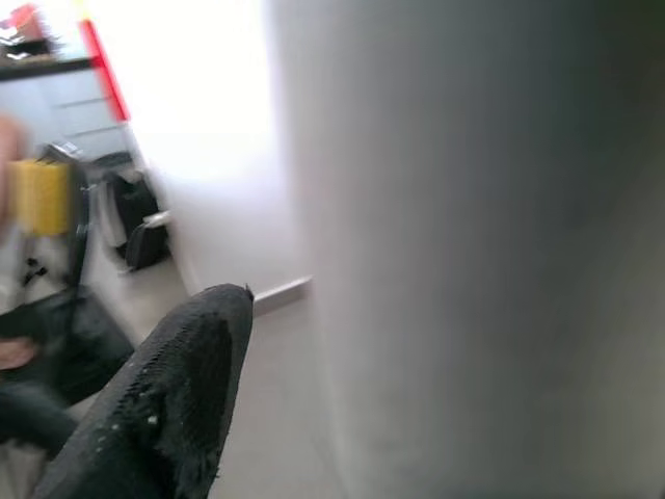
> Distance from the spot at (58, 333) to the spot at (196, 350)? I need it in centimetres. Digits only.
97.2
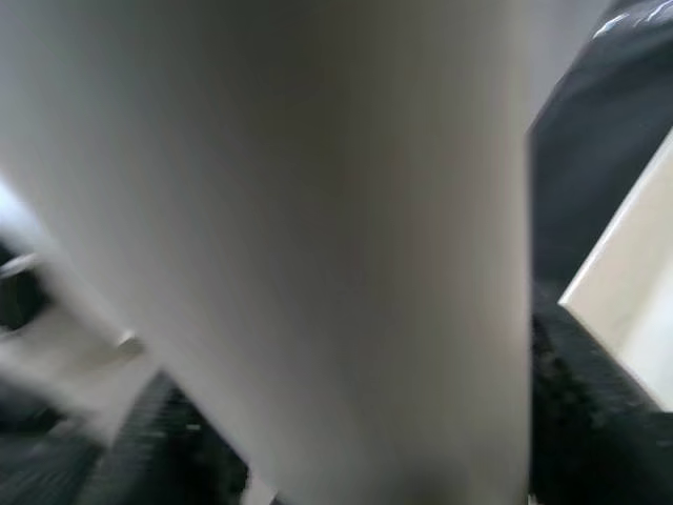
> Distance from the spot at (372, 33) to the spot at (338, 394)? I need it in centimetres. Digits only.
5.0
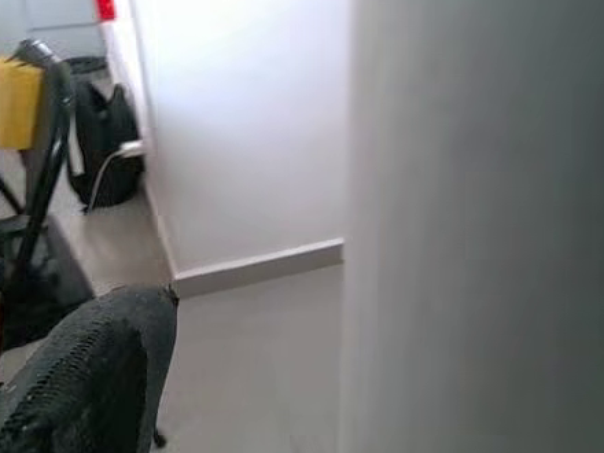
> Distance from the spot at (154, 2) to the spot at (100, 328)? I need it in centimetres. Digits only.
101.8
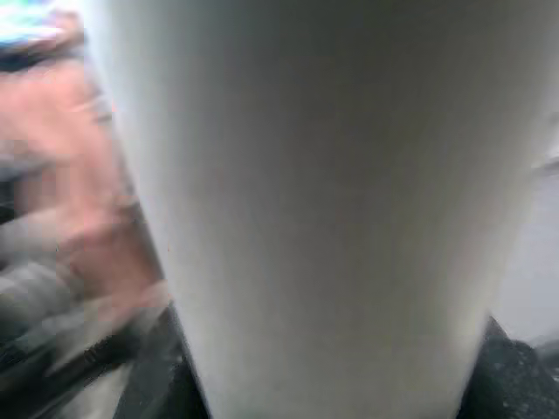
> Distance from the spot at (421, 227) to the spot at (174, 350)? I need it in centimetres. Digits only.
4.7
